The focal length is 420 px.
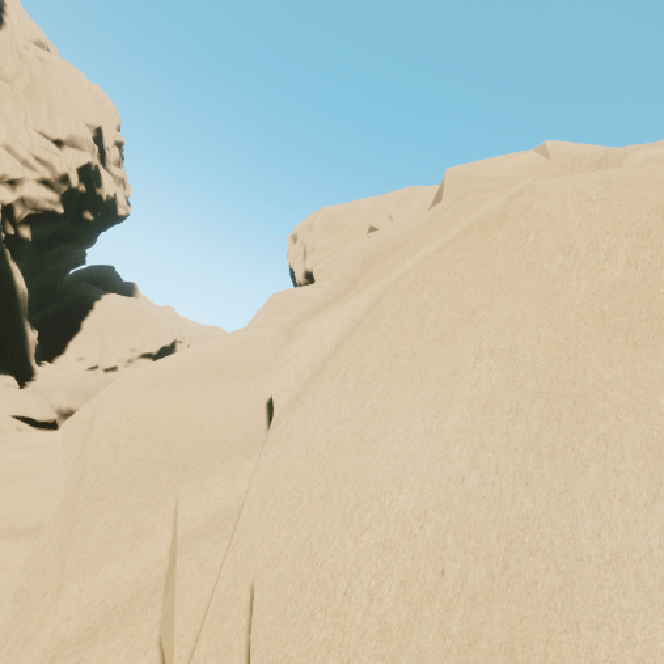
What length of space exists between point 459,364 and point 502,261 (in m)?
0.82

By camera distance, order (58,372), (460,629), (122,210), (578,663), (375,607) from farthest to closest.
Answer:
(122,210)
(58,372)
(375,607)
(460,629)
(578,663)

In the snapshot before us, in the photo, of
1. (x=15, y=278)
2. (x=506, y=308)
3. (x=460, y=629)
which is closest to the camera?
(x=460, y=629)

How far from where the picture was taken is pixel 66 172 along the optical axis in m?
45.8

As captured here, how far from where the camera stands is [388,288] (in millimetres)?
2614

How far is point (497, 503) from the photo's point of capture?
1.45 metres

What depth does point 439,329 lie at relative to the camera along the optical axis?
2126mm

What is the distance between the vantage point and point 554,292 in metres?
2.02

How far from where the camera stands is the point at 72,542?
267 cm

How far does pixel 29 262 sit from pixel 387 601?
188 feet

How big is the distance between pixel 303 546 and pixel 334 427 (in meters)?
0.52

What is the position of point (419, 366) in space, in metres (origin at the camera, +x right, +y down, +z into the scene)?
(0.43, 0.16, 2.02)

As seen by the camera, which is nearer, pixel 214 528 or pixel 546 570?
pixel 546 570

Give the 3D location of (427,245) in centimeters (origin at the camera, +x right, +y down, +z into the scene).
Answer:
(69, -62, 292)

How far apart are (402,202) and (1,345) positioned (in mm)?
38110

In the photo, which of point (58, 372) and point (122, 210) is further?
point (122, 210)

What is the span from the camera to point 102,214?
58320 mm

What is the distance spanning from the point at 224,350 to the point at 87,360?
53922mm

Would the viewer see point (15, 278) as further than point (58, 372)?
No

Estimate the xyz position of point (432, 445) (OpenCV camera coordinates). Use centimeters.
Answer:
(40, 44, 164)

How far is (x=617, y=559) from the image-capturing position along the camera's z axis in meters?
1.25

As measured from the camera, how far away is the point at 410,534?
148cm

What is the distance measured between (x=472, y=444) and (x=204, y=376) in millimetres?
2831
